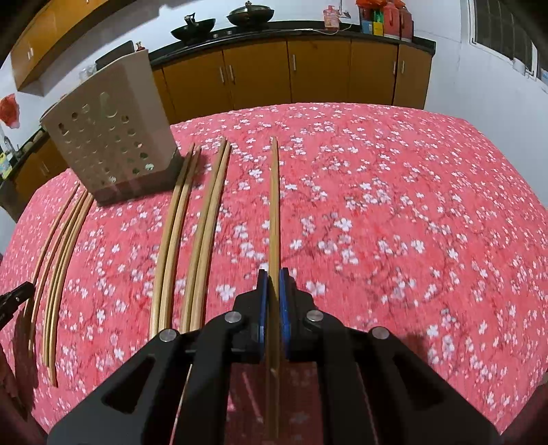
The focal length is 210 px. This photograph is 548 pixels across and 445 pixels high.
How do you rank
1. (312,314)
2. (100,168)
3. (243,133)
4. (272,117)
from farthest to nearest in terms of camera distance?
(272,117), (243,133), (100,168), (312,314)

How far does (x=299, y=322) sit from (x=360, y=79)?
5.097 feet

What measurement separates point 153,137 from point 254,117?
0.565 ft

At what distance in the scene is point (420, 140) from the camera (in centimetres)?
23.1

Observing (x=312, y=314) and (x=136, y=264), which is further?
(x=136, y=264)

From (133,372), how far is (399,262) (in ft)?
0.520

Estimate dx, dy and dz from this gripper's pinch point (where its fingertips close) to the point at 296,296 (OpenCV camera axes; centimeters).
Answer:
(1.0, -0.1, -3.4)

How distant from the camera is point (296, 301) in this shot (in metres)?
0.092

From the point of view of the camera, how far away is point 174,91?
1021mm

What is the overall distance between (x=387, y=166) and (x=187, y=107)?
133.6cm

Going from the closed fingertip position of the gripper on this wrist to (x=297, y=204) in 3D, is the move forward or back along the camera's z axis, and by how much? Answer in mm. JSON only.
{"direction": "forward", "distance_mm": 40}

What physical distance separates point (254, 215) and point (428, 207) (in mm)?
157

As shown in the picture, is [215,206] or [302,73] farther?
[302,73]

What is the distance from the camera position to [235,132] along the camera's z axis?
26.1 centimetres

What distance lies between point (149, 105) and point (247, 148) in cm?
12.1

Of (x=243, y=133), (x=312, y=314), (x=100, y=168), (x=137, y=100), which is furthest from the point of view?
(x=243, y=133)

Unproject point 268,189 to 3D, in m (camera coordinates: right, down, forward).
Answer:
(-0.004, -0.029, 0.184)

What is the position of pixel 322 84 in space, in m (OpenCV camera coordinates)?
(0.317, -0.895, 1.139)

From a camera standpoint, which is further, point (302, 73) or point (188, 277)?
point (302, 73)

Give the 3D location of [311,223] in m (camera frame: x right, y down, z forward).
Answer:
(0.028, 0.001, 0.156)

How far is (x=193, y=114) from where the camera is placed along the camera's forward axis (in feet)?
3.857

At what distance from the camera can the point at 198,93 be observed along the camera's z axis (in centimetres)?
107.5

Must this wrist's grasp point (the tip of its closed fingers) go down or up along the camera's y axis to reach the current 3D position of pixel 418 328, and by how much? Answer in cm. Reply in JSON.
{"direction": "down", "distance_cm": 3.0}

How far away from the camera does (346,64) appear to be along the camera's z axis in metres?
1.020

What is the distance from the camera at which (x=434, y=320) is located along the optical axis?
0.315 feet

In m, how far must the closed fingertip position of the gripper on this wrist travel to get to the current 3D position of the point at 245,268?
0.022

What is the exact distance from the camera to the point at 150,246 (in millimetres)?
155
